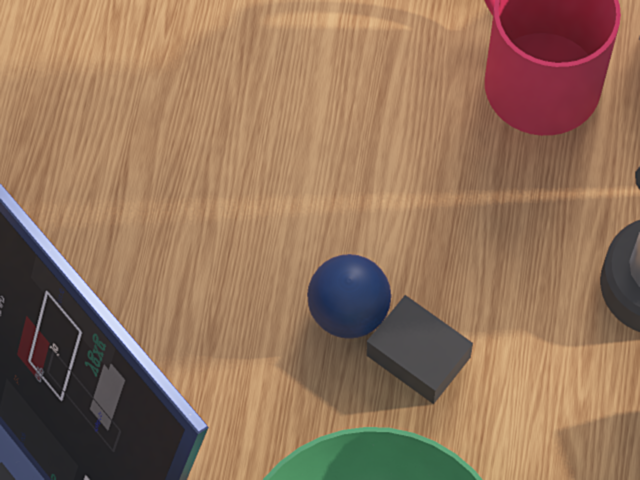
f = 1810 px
The spot at pixel (612, 239): how much farther than the spot at pixel (135, 383)? 23 cm
Estimate the real-world distance between the ball at pixel (349, 296) and the block at pixel (419, 349). 6 cm
Less than 290 cm from the camera: is that where the ball at pixel (349, 296) is? yes
Along the viewing direction, how far away is the spot at pixel (395, 160)? 129 cm
Report the depth value at the block at pixel (419, 349). 120 cm
How much distance separates the camera from the spot at pixel (349, 312)? 119 cm
For this image, determine the depth of the spot at pixel (340, 289). 119 cm
Distance between the spot at pixel (480, 334) and the spot at pixel (135, 383) please 30 cm
